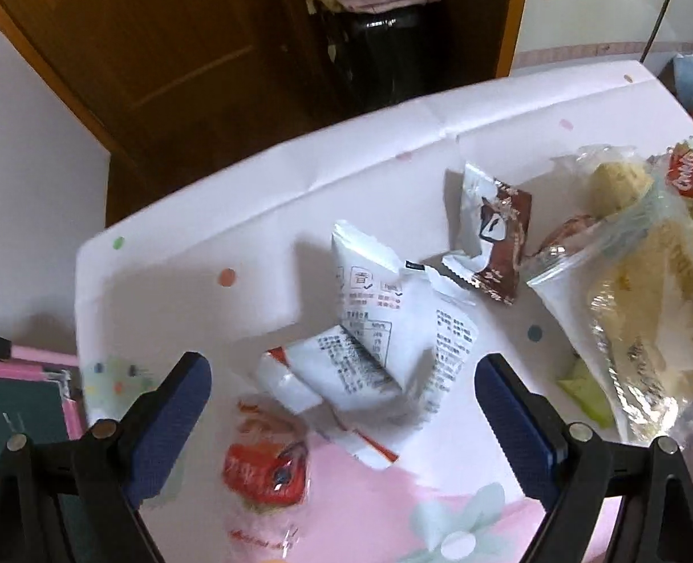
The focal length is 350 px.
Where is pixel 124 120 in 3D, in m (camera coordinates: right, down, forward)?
(-0.872, -0.623, 1.068)

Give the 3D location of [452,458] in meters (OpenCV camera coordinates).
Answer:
(0.060, 0.101, 0.175)

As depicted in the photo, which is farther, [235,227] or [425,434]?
[235,227]

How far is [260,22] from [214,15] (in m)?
0.171

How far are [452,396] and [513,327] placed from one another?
5.5 centimetres

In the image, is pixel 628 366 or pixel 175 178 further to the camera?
pixel 175 178

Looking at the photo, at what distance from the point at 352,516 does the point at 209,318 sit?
155 mm

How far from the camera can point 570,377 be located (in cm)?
17.6

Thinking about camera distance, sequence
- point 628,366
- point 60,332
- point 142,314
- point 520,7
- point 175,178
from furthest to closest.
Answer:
1. point 175,178
2. point 60,332
3. point 520,7
4. point 142,314
5. point 628,366

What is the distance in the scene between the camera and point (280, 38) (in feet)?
3.399

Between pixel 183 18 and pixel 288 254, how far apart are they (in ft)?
3.711

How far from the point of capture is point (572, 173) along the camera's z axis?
21.7 cm

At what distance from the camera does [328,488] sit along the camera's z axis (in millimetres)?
178

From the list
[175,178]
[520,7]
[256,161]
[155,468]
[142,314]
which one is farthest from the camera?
[175,178]

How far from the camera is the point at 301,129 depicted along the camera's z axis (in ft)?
3.668

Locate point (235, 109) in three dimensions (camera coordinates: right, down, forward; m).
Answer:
(-0.429, -0.659, 1.191)

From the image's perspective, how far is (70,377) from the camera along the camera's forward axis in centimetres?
36.8

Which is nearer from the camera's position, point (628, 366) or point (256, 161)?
point (628, 366)

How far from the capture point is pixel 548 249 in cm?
17.6

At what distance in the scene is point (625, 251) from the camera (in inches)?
5.62

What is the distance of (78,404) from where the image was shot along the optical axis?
361 mm

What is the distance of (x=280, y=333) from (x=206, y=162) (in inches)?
44.06

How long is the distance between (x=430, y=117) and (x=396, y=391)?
0.679 feet
